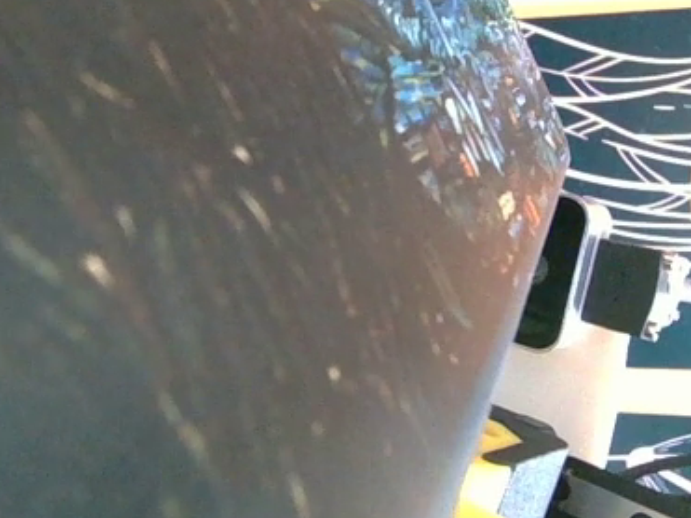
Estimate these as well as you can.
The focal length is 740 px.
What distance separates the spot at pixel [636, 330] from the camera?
Around 19.9 cm.
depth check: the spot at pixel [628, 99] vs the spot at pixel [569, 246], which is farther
The spot at pixel [628, 99].
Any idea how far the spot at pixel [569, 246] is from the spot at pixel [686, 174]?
Around 49.8 cm.
